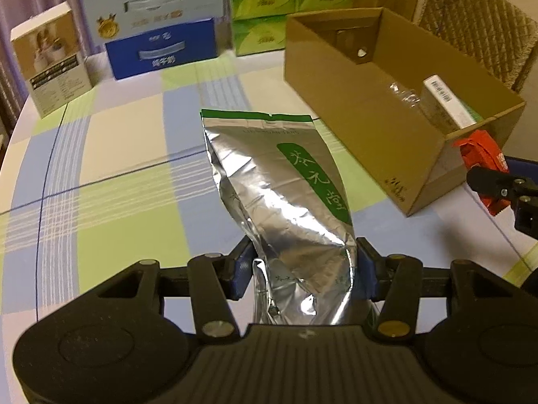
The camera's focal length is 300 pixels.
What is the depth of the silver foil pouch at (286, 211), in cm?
14.7
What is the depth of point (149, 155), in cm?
39.2
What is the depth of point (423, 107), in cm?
44.5
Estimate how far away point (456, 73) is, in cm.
43.4
